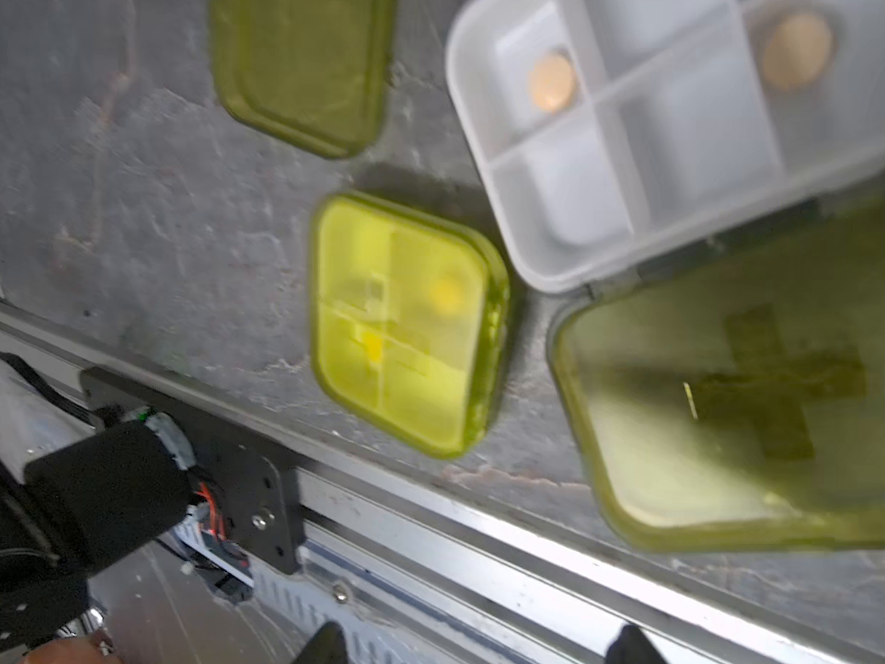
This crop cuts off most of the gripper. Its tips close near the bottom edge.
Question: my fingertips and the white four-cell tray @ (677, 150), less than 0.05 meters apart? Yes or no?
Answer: No.

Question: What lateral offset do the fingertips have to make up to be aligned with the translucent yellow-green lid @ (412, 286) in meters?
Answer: left 0.023

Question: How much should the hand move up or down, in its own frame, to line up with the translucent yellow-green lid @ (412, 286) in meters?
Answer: up 0.044

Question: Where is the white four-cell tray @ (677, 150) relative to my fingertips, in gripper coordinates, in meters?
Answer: right 0.042, up 0.080 and forward 0.055

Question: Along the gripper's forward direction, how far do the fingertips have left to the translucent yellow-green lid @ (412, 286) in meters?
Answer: 0.074

